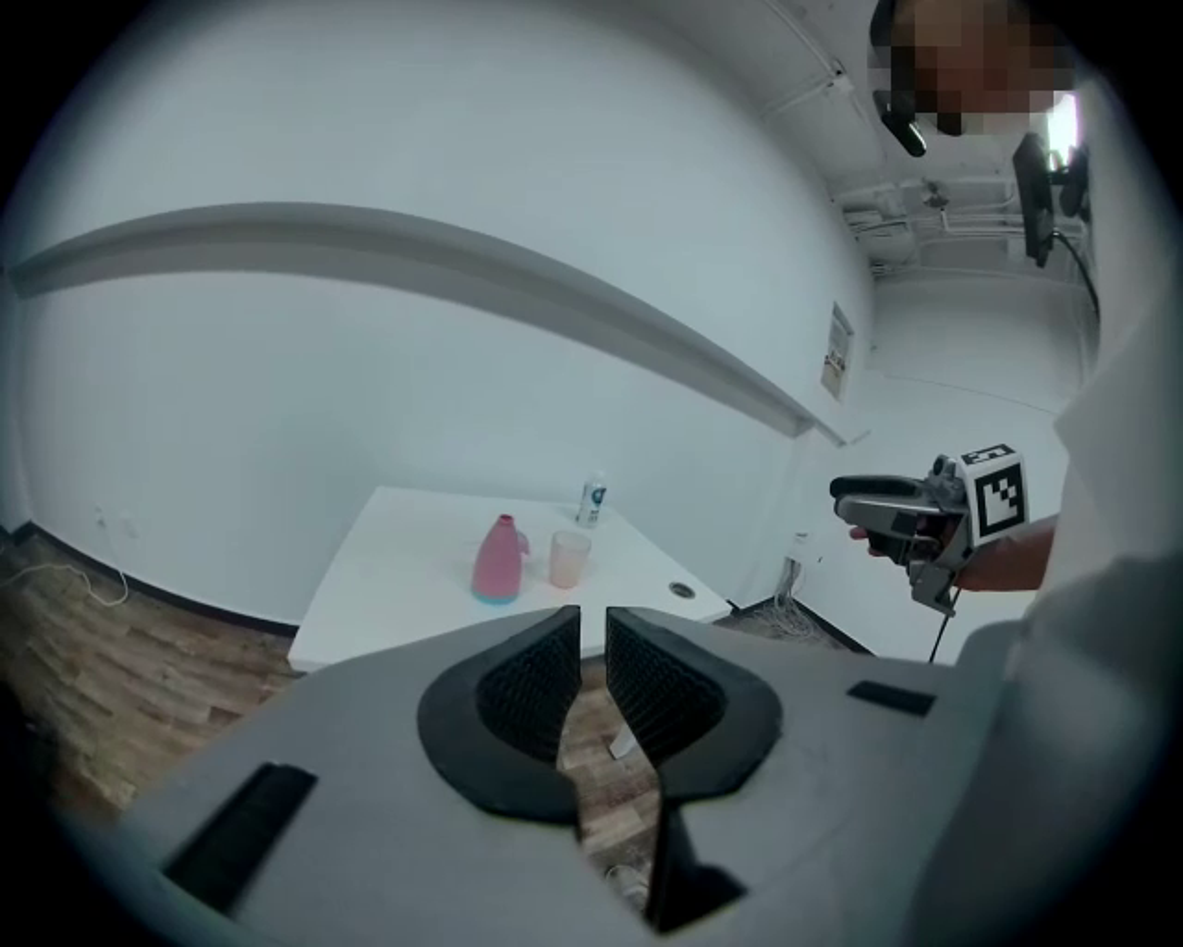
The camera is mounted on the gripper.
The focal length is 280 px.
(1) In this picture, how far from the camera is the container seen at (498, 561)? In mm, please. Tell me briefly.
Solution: The depth of the container seen at (498, 561) is 428 millimetres.
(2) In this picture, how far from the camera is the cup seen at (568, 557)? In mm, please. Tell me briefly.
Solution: The depth of the cup seen at (568, 557) is 509 millimetres.
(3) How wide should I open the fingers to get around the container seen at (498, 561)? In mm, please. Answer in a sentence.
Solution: The real width of the container seen at (498, 561) is roughly 77 millimetres.
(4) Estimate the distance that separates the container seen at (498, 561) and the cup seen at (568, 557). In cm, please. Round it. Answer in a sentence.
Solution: The estimated distance from the cup seen at (568, 557) to the container seen at (498, 561) is 14 centimetres.
